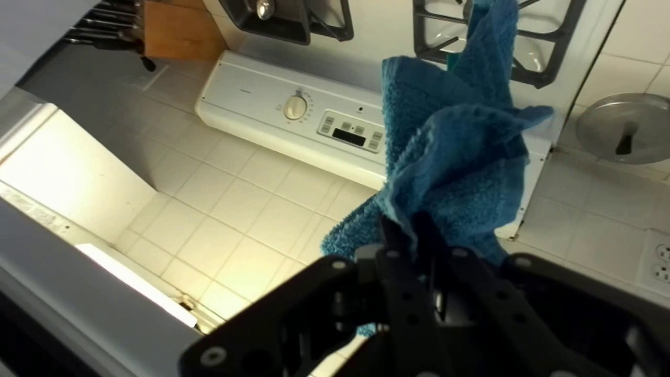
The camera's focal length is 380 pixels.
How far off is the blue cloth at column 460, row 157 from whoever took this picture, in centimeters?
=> 16.1 centimeters.
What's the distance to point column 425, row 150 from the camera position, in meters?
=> 0.153 meters.
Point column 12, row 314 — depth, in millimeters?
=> 443 millimeters.
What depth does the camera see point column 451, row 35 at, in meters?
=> 0.722 meters.
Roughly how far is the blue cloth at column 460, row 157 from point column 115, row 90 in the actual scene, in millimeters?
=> 1271 millimeters.
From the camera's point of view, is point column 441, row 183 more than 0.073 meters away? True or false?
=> True.
